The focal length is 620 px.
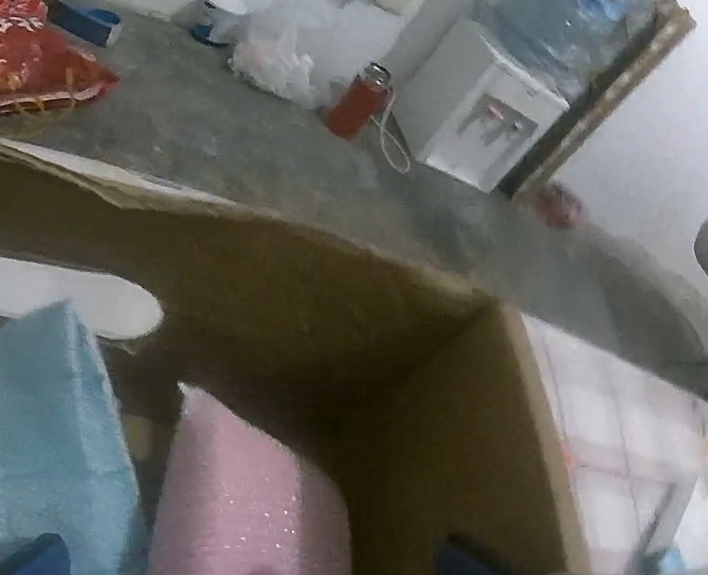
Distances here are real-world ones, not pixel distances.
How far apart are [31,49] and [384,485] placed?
95.9cm

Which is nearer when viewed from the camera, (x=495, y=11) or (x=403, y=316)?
(x=403, y=316)

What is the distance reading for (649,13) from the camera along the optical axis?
1.331 meters

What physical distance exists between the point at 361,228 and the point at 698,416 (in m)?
0.786

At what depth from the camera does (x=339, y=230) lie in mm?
1158

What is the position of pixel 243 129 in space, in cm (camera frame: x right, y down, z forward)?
(-21.1, -32.1, 120.4)

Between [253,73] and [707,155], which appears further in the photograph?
[707,155]

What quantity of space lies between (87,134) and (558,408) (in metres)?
0.877

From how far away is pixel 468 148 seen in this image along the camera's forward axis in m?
1.527

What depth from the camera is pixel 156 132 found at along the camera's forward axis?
1052 mm

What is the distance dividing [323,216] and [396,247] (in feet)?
0.543

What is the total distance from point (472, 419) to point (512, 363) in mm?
21

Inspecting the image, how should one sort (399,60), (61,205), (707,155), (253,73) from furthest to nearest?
(707,155), (399,60), (253,73), (61,205)

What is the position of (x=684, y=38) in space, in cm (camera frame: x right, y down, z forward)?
(90.6, -70.0, 140.3)

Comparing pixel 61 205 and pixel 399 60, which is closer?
pixel 61 205

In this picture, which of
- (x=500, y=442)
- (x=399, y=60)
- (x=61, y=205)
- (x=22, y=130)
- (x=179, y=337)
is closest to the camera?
(x=61, y=205)

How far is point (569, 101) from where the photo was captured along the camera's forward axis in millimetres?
1506

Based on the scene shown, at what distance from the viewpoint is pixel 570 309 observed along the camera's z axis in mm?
1531

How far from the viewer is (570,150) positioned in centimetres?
164.5

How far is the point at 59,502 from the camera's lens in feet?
0.460

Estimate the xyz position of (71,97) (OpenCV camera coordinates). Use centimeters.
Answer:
(-46.3, -34.2, 94.4)

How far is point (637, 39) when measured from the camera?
1.404m

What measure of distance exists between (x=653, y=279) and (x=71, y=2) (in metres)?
2.042
